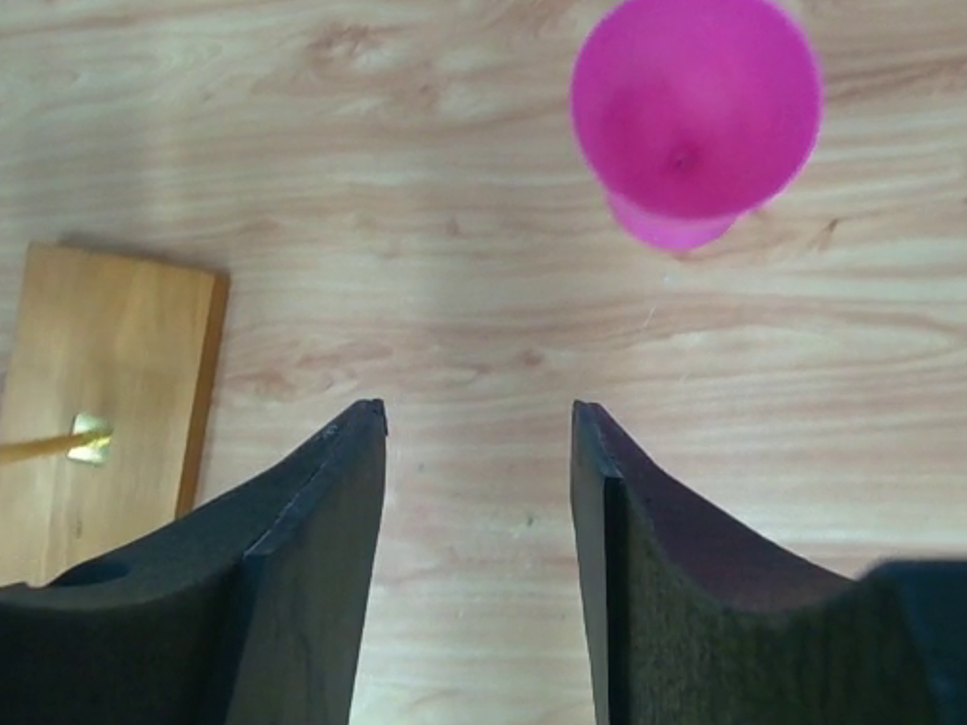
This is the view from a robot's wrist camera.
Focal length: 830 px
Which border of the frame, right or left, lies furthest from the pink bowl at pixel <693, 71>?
left
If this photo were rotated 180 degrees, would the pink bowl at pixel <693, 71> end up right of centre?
no
